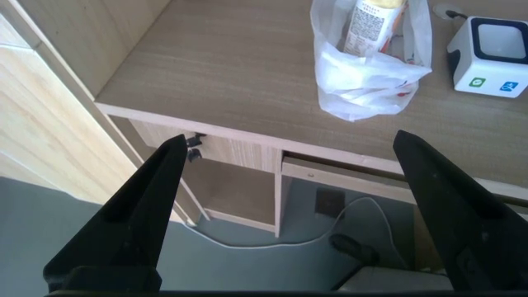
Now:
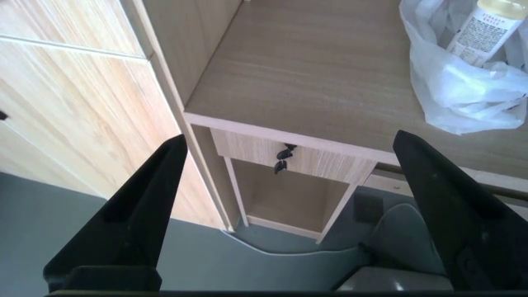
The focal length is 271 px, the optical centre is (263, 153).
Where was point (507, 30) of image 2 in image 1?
[385, 19]
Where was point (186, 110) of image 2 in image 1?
[96, 101]
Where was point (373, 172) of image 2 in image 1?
[284, 160]
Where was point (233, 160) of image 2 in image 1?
hidden
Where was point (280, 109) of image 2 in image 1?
[184, 98]
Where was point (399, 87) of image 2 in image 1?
[305, 76]
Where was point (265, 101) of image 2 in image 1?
[172, 91]
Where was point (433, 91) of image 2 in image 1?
[318, 78]
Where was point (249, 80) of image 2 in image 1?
[162, 71]
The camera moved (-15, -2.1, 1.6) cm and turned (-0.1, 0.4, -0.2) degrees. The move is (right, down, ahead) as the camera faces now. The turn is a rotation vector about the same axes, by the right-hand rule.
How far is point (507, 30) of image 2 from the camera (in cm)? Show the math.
In image 1: (385, 19)
Lens distortion: small
Corrected for the turn = (385, 19) rotated by (0.1, -0.4, 0.2) degrees = (383, 19)
Shift in x = 383 - 507 = -124 px
Pixels from centre = 383 - 263 = 120 px
Depth = (focal length × move right - pixels from centre × move ahead) / shift = (271 × (-15) - 120 × 1.6) / (-124) = (-4065 - 192) / (-124) = -4257 / (-124) = 34.3 cm
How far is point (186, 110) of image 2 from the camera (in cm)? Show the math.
In image 1: (96, 101)
Lens distortion: small
Corrected for the turn = (96, 101) rotated by (0.1, -0.4, 0.2) degrees = (94, 100)
Shift in x = 94 - 186 = -92 px
Pixels from centre = 94 - 263 = -169 px
Depth = (focal length × move right - pixels from centre × move ahead) / shift = (271 × (-15) - (-169) × 1.6) / (-92) = (-4065 - (-270.4)) / (-92) = -3794.6 / (-92) = 41.2 cm
